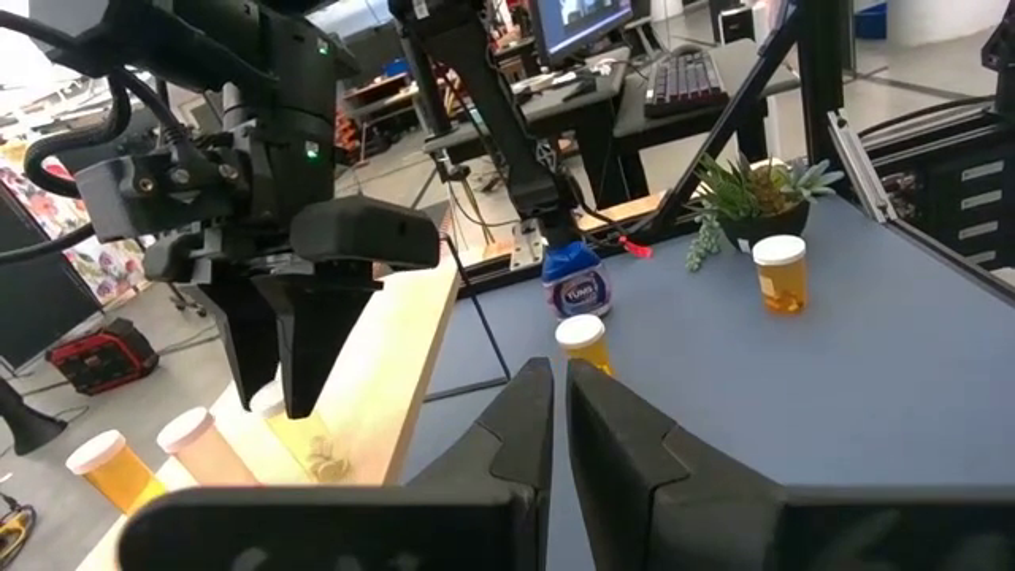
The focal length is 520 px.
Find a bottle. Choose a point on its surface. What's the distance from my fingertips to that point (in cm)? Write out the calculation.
Where the fingertips would meet: at (559, 380), depth ≈ 11.0 cm
Bottle: at (576, 279), depth ≈ 58.1 cm
Ahead = object depth - fingertip depth = 58.1 - 11.0 = 47.1 cm
Right of the fingertips ≈ 6.2 cm
Down from the fingertips ≈ -3.1 cm
Total distance = √(ahead² + right² + down²) = √(47.1² + 6.2² + (-3.1)²) = 47.6 cm
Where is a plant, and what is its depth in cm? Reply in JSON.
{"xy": [749, 191], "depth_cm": 56.4}
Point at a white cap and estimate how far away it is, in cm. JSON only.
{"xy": [777, 251], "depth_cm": 48.4}
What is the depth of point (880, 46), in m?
3.559
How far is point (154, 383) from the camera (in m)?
3.029
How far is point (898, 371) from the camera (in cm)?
39.6
